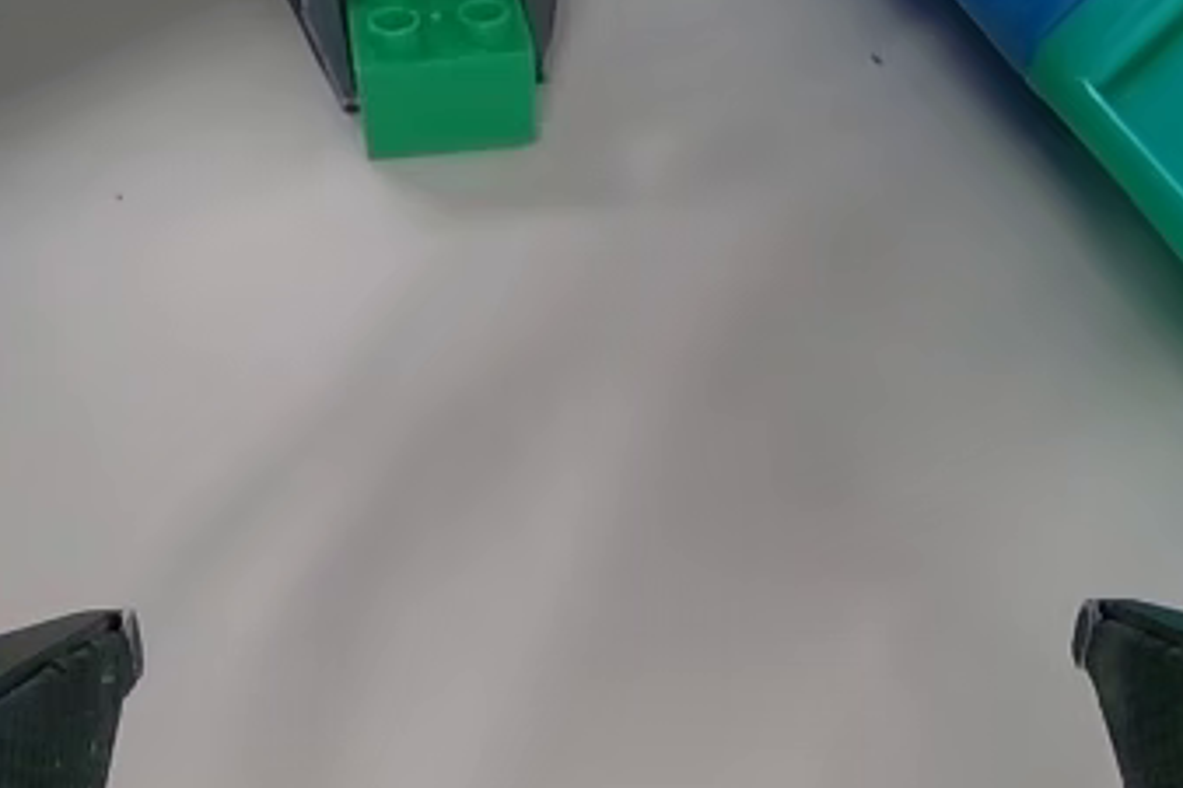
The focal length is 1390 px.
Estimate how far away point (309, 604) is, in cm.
20.0
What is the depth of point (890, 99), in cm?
27.2
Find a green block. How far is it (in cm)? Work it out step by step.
Position in the image: (442, 36)
Edges: (353, 63), (535, 46)
Size in pixels = sqrt((535 - 353)^2 + (63 - 46)^2) = 183 px
True size ≈ 3.2 cm
Depth = focal length * true size / size in pixels = 1390 * 3.2 / 183 = 24.3 cm
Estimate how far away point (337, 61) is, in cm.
25.3
